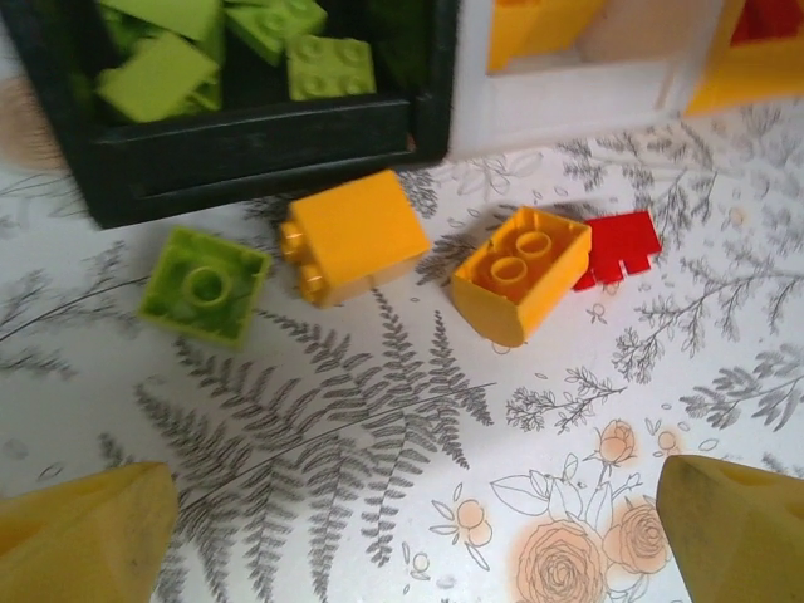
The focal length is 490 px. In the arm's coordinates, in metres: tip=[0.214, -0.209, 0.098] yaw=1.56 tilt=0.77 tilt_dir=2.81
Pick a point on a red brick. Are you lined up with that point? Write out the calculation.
Red brick: at (616, 248)
Spot straight below the gripper: (342, 462)
Gap right in the picture ~ 0.101 m
Gap up in the picture ~ 0.079 m
Picture right, in the arm's axes = (cos(yaw), sin(yaw)) = (cos(1.56), sin(1.56)) = (0.011, 1.000)
Picture up, in the arm's axes = (-sin(yaw), cos(yaw)) = (-1.000, 0.011)
Move = gap right * picture right + gap up * picture up = 0.101 * (0.011, 1.000) + 0.079 * (-1.000, 0.011) = (-0.078, 0.102) m
Goal = tip + move = (0.214, -0.209) + (-0.078, 0.102) = (0.136, -0.107) m
Length of the move = sqrt((-0.078)**2 + 0.102**2) = 0.128 m
Lined up (within 0.02 m)? 0.128 >= 0.02, so no
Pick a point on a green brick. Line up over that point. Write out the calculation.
Green brick: at (204, 285)
Spot straight below the gripper: (342, 462)
Gap right in the picture ~ -0.050 m
Gap up in the picture ~ 0.056 m
Picture right, in the arm's axes = (cos(yaw), sin(yaw)) = (cos(1.56), sin(1.56)) = (0.011, 1.000)
Picture up, in the arm's axes = (-sin(yaw), cos(yaw)) = (-1.000, 0.011)
Move = gap right * picture right + gap up * picture up = -0.050 * (0.011, 1.000) + 0.056 * (-1.000, 0.011) = (-0.057, -0.049) m
Goal = tip + move = (0.214, -0.209) + (-0.057, -0.049) = (0.157, -0.258) m
Length of the move = sqrt((-0.057)**2 + (-0.049)**2) = 0.075 m
Lined up before the move (within 0.02 m)? 0.075 >= 0.02, so no
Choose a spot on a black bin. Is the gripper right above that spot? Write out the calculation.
Black bin: at (251, 157)
Spot straight below the gripper: (342, 462)
Gap right in the picture ~ -0.037 m
Gap up in the picture ~ 0.094 m
Picture right, in the arm's axes = (cos(yaw), sin(yaw)) = (cos(1.56), sin(1.56)) = (0.011, 1.000)
Picture up, in the arm's axes = (-sin(yaw), cos(yaw)) = (-1.000, 0.011)
Move = gap right * picture right + gap up * picture up = -0.037 * (0.011, 1.000) + 0.094 * (-1.000, 0.011) = (-0.094, -0.036) m
Goal = tip + move = (0.214, -0.209) + (-0.094, -0.036) = (0.120, -0.245) m
Length of the move = sqrt((-0.094)**2 + (-0.036)**2) = 0.101 m
Lined up (within 0.02 m)? 0.101 >= 0.02, so no
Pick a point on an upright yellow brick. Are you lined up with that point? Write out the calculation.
Upright yellow brick: at (521, 274)
Spot straight below the gripper: (342, 462)
Gap right in the picture ~ 0.059 m
Gap up in the picture ~ 0.065 m
Picture right, in the arm's axes = (cos(yaw), sin(yaw)) = (cos(1.56), sin(1.56)) = (0.011, 1.000)
Picture up, in the arm's axes = (-sin(yaw), cos(yaw)) = (-1.000, 0.011)
Move = gap right * picture right + gap up * picture up = 0.059 * (0.011, 1.000) + 0.065 * (-1.000, 0.011) = (-0.064, 0.060) m
Goal = tip + move = (0.214, -0.209) + (-0.064, 0.060) = (0.150, -0.149) m
Length of the move = sqrt((-0.064)**2 + 0.060**2) = 0.088 m
Lined up (within 0.02 m)? 0.088 >= 0.02, so no
